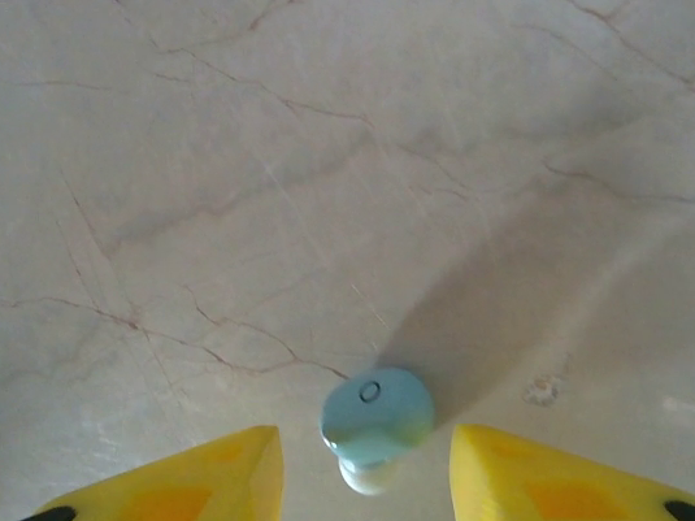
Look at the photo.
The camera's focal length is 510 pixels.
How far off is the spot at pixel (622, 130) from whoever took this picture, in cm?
7.5

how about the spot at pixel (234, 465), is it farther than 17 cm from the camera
no

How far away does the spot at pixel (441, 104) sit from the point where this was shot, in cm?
8.2

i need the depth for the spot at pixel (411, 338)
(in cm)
9.6

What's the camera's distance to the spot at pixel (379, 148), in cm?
8.7

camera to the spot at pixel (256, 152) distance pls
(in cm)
9.5

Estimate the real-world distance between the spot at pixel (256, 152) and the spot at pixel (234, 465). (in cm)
5.4

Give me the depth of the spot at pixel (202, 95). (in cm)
9.5

